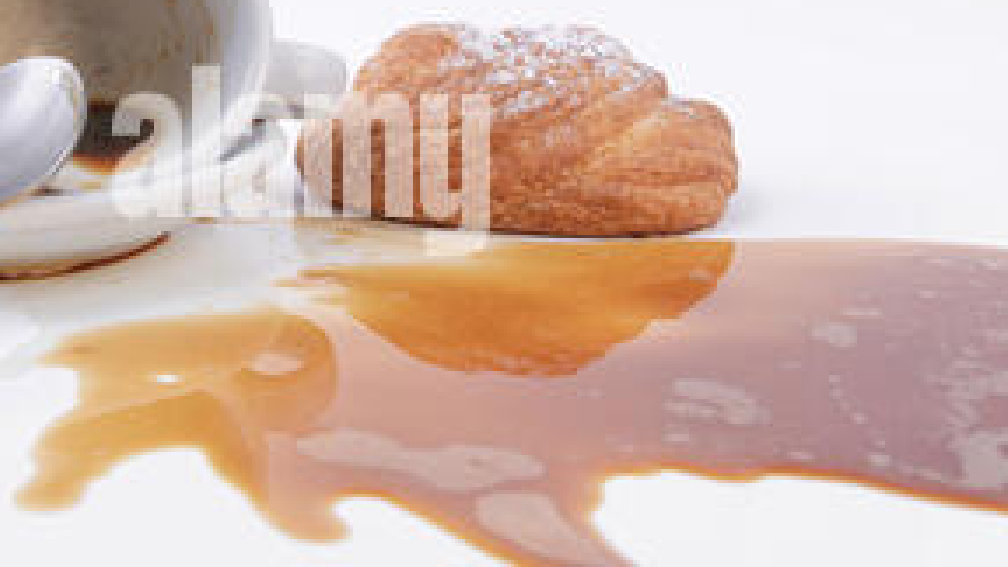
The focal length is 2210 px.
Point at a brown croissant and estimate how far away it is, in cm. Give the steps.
Pixel: (533, 131)
Edges: (309, 124), (736, 159)
Size in the image = √((736 - 309)² + (159 - 124)²) = 428 px
True size ≈ 9.7 cm
Depth = focal length · true size / size in the image = 2210 · 9.7 / 428 = 50.1 cm
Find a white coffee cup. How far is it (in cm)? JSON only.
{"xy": [120, 1], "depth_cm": 50.5}
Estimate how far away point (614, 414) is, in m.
0.39
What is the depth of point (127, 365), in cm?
41.0
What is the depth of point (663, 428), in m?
0.39
